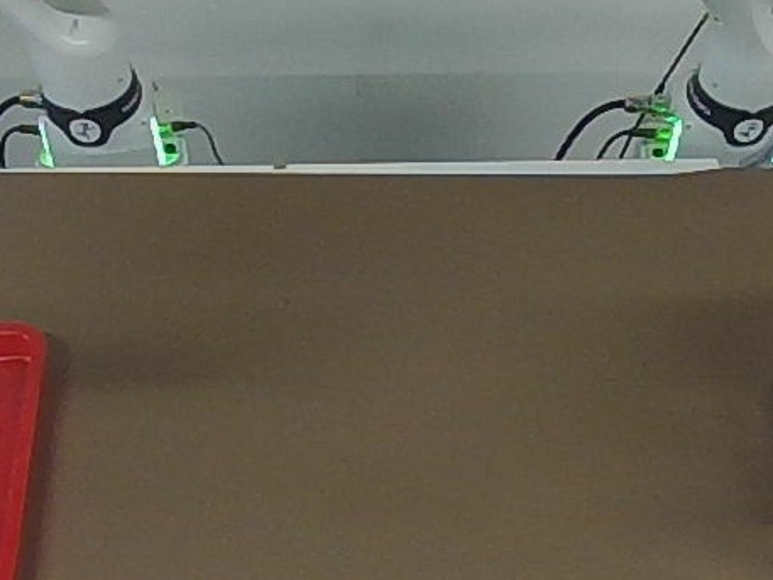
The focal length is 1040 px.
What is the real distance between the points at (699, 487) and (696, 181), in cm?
42.4
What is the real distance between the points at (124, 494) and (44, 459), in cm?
9.0
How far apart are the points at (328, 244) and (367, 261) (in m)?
0.050
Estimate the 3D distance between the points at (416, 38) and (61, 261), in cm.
91.6
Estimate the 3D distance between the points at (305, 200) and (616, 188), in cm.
37.2
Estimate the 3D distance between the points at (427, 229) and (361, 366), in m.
0.212
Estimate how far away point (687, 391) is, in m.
1.071
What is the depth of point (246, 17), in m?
1.773
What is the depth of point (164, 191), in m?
1.225
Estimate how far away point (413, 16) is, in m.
1.787
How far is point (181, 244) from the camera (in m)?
1.174
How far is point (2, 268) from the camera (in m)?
1.147
